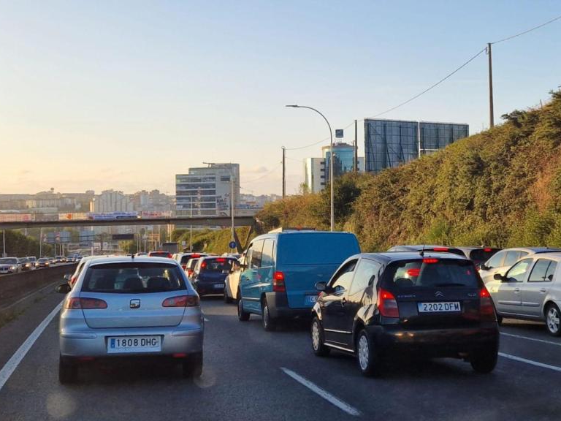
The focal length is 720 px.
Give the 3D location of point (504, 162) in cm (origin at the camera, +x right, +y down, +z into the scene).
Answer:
(1021, -218, 3247)

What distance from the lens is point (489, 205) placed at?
32.6 metres

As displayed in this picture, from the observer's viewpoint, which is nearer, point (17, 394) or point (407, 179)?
point (17, 394)

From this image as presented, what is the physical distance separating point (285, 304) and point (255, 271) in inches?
81.5

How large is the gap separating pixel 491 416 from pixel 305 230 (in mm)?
9435

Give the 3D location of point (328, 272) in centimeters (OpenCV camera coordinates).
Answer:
(99, 129, 1481)

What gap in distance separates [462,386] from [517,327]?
7537mm

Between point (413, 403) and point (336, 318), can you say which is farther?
point (336, 318)

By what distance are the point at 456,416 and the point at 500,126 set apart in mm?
29857

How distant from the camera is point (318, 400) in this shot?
25.4 feet

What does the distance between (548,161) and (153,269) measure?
2413 centimetres

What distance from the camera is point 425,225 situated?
1550 inches

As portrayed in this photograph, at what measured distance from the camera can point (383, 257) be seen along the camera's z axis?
9.37 m

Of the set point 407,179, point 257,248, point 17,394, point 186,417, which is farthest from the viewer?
point 407,179

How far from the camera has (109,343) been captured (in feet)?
28.9

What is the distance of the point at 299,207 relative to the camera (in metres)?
71.5

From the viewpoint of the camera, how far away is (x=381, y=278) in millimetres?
9048

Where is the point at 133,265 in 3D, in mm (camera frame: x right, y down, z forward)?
(-1928, 723, 9420)

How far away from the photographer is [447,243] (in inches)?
1386

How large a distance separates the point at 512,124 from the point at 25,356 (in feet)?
88.3

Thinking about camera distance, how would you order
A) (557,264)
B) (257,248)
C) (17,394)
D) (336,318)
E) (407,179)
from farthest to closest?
(407,179)
(257,248)
(557,264)
(336,318)
(17,394)

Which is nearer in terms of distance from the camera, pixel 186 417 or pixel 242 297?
pixel 186 417

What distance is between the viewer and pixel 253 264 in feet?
55.4
